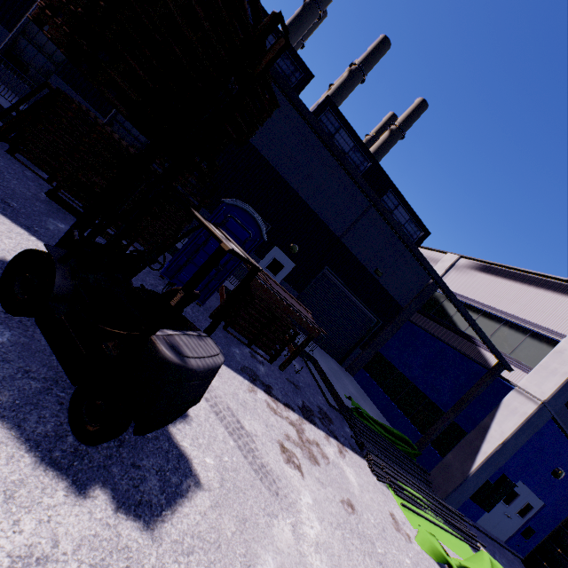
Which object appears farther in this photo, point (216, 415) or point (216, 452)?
point (216, 415)

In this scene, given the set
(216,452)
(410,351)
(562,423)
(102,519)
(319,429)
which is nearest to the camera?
(102,519)

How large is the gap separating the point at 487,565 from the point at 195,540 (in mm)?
8194

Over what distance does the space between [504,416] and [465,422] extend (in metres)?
1.45

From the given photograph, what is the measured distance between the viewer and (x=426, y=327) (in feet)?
51.8

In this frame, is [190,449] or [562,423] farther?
[562,423]

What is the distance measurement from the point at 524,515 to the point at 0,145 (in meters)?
22.5

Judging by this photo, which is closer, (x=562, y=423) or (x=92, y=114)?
(x=92, y=114)

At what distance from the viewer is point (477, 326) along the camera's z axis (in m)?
10.1

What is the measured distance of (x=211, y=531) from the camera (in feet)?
9.43

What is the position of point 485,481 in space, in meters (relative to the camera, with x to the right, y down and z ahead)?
(7.40, 7.27, 10.46)

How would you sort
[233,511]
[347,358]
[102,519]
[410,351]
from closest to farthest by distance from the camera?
[102,519] → [233,511] → [410,351] → [347,358]

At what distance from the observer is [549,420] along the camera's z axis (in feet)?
35.1

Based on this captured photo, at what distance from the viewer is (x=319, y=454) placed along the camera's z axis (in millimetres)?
6098

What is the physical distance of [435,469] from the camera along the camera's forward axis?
1101 cm

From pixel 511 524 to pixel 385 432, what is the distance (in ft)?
25.9

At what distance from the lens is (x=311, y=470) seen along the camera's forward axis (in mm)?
5332

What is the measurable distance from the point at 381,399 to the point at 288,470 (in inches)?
461

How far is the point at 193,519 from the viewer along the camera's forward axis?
283 cm

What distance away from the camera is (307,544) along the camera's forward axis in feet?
12.2

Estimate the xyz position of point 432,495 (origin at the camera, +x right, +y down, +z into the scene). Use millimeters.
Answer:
(4678, 6661, 8938)

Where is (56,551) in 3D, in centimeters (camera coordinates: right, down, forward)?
(-154, 181, 192)

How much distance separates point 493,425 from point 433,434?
2130 millimetres
